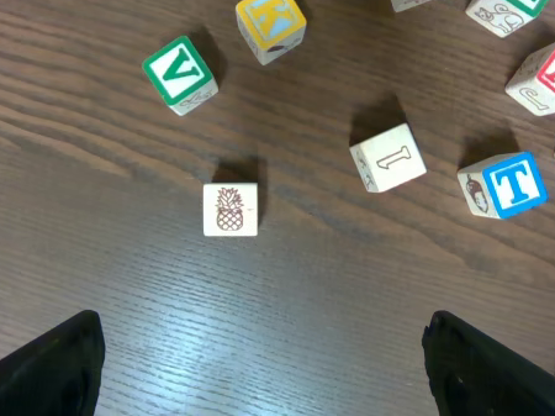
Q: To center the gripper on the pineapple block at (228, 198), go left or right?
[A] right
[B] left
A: [B]
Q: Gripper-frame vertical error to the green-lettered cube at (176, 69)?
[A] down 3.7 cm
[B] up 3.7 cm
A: [B]
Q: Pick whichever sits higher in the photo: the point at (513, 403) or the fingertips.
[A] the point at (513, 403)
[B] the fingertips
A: [B]
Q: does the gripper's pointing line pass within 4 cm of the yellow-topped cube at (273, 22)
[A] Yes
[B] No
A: [B]
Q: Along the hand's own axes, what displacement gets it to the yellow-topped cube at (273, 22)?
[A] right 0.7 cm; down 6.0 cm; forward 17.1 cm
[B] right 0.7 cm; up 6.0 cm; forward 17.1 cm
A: [B]
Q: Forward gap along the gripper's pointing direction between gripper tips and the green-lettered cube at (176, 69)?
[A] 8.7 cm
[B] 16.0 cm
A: [B]
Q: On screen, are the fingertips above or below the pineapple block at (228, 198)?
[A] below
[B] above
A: [A]
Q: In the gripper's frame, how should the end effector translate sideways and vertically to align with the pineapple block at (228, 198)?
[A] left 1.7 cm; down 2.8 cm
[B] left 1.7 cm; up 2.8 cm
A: [A]
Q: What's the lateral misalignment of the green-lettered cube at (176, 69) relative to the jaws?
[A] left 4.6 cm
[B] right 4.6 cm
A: [A]
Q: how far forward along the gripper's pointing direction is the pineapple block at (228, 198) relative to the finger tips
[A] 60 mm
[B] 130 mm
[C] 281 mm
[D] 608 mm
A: [B]
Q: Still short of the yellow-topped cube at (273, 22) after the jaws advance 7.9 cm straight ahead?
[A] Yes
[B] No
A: [A]
